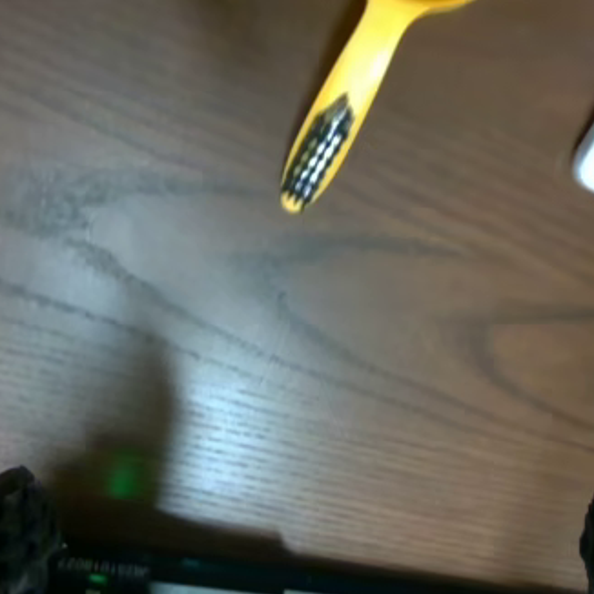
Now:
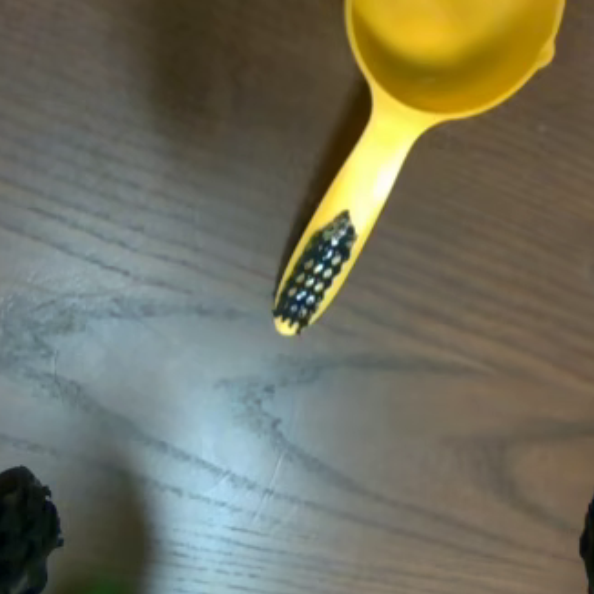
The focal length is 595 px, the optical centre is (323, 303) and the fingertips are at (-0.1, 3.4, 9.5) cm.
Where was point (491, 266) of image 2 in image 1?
[473, 155]
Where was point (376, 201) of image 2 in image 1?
[371, 84]
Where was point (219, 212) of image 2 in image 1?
[235, 97]
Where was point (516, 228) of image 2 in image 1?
[497, 119]
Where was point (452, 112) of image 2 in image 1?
out of view
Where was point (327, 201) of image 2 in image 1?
[328, 85]
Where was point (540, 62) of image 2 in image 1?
out of view
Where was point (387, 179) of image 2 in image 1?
[381, 63]
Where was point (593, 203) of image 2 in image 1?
[566, 97]
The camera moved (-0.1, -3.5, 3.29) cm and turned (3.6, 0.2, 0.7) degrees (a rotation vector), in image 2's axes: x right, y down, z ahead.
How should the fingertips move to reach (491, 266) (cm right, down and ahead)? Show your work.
Match in image 1: (473, 155)
Lens distortion: small
Corrected for the turn = (473, 155) rotated by (-3.6, -0.2, -0.7) degrees = (467, 192)
Parallax in y = 192 − 266 = -74 px
Pixels from centre = 192 − 303 = -111 px
Depth = (focal length × move down − pixels from centre × move ahead) ÷ parallax = (595 × (-3.5) − (-111) × 3.29) ÷ (-74) = (-2082.5 − (-365.19)) ÷ (-74) = -1717.31 ÷ (-74) = 23.2 cm
Right of the camera = (x − centre x) × depth ÷ focal length = (491 − 323) × 23.2 ÷ 595 = 6.6 cm
Down from the camera = (y − centre y) × depth ÷ focal length = (266 − 303) × 23.2 ÷ 595 = -1.4 cm
From the fingertips = (right, down, depth) − fingertips = (6.6, -1.4, 23.2) − (-0.1, 3.4, 9.5) = (6.7, -4.8, 13.7) cm
Would the fingertips close on that exact spot? no
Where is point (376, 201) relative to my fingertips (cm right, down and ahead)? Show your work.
Match in image 1: (371, 84)
Lens distortion: small
Corrected for the turn = (371, 84) rotated by (-3.6, -0.2, -0.7) degrees = (366, 125)
Parallax in y = 125 − 201 = -76 px
Pixels from centre = 125 − 303 = -178 px
Depth = (focal length × move down − pixels from centre × move ahead) ÷ parallax = (595 × (-3.5) − (-178) × 3.29) ÷ (-76) = (-2082.5 − (-585.62)) ÷ (-76) = -1496.88 ÷ (-76) = 19.7 cm
Right of the camera = (x − centre x) × depth ÷ focal length = (376 − 323) × 19.7 ÷ 595 = 1.8 cm
Down from the camera = (y − centre y) × depth ÷ focal length = (201 − 303) × 19.7 ÷ 595 = -3.4 cm
From the fingertips = (right, down, depth) − fingertips = (1.8, -3.4, 19.7) − (-0.1, 3.4, 9.5) = (1.9, -6.8, 10.2) cm
Would the fingertips close on that exact spot? no
